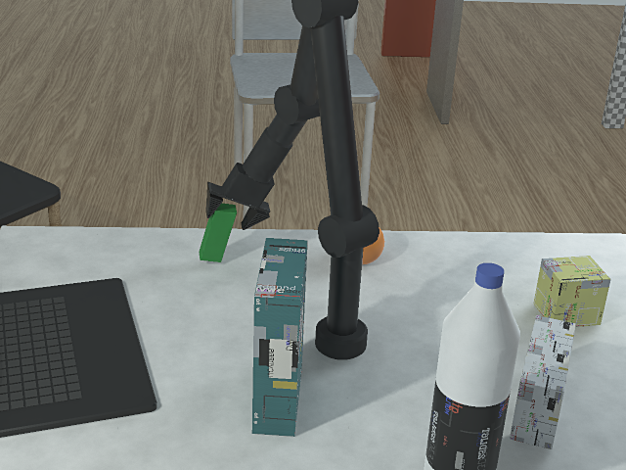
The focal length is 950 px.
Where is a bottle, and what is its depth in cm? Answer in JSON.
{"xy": [473, 378], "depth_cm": 106.6}
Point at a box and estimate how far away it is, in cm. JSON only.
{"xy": [279, 336], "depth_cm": 118.1}
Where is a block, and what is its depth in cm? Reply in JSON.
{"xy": [217, 233], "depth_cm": 158.5}
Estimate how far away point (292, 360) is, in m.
1.198
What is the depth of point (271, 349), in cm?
119.1
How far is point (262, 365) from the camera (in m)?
1.204
